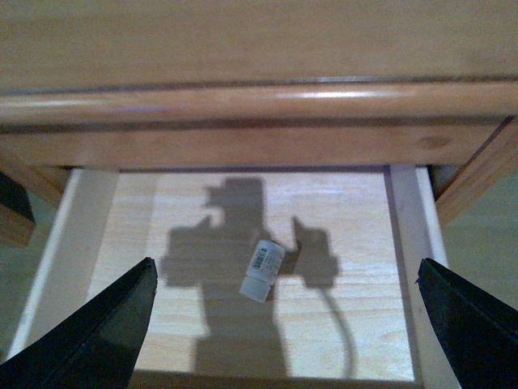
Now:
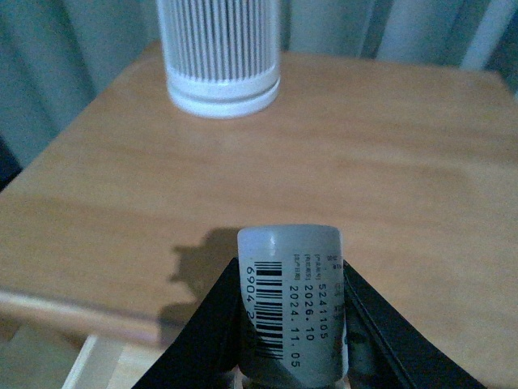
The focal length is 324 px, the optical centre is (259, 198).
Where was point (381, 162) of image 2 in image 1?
out of view
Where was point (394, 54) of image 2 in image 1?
out of view
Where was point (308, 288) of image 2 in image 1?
moved
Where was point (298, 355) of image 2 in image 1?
moved
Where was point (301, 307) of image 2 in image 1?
moved
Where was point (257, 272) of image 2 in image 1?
moved
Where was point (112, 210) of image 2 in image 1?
out of view
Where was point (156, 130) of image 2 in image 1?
out of view
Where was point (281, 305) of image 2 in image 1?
moved
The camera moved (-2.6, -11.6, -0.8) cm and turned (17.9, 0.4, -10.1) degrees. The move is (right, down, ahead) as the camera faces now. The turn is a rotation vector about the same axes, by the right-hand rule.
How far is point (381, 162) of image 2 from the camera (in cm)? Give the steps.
Same point in image 1: out of view, so can't triangulate
Estimated depth ≈ 29.0 cm
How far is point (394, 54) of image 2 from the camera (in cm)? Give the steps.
Same point in image 1: out of view, so can't triangulate
Estimated depth ≈ 47.2 cm
